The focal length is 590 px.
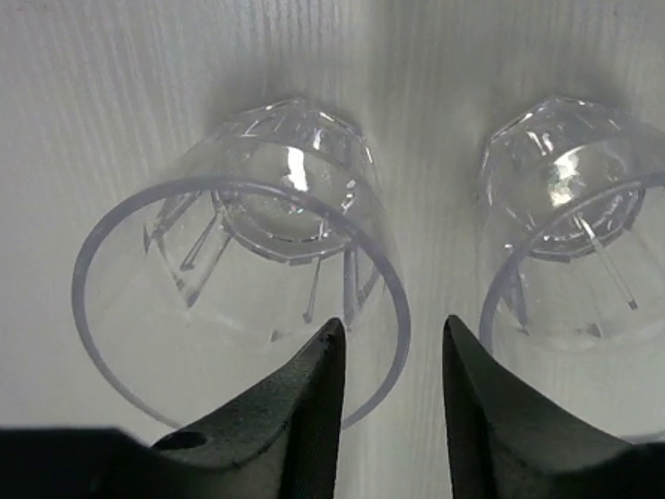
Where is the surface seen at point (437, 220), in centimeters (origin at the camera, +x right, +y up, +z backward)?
(4.1, 1.1, -22.7)

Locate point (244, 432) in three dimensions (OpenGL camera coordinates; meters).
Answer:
(-0.012, -0.025, -0.080)

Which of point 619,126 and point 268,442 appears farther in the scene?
point 619,126

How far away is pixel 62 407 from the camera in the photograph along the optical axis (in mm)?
296

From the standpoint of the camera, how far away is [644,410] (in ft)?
0.878

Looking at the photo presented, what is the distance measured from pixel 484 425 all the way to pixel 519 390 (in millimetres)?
16

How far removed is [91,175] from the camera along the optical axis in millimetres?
231

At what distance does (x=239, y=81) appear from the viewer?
0.207 metres

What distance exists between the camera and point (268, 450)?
7.1 centimetres

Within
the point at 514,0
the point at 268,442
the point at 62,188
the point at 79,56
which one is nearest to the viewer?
the point at 268,442

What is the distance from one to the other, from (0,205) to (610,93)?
0.233m

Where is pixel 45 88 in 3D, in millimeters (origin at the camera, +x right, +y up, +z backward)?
(-100, 56, -215)

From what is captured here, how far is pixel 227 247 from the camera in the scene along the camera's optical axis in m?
0.241

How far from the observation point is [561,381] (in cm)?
26.3

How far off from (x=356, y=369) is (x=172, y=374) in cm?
8.2

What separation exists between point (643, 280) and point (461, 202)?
0.086 metres

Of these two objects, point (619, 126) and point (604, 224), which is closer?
point (619, 126)

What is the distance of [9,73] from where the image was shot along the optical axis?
0.214 meters

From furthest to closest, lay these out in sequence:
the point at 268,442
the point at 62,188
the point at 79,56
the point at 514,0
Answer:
the point at 62,188
the point at 79,56
the point at 514,0
the point at 268,442

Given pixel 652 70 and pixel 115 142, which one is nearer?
pixel 652 70

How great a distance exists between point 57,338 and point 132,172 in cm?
9.5

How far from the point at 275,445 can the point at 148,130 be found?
0.171 meters

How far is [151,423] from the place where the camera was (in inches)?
11.71
